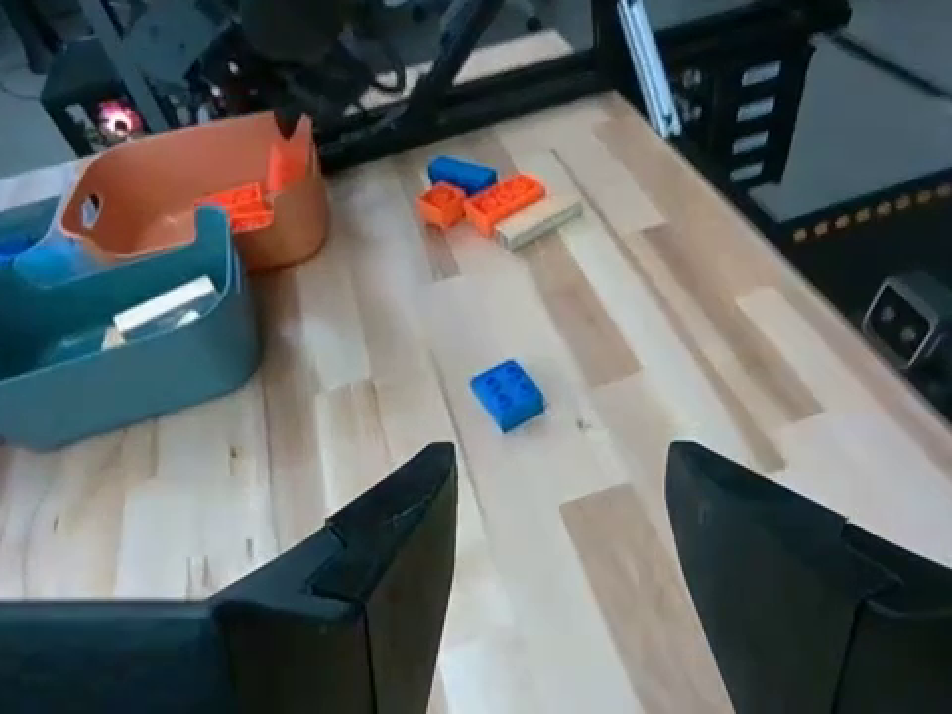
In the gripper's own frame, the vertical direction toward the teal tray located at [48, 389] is down.
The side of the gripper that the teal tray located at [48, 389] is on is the left.
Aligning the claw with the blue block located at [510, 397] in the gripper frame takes 0.2 in to the left and 4.1 in down.
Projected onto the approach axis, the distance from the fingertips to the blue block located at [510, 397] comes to 11.1 in.
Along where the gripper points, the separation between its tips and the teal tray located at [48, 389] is 11.0 in.
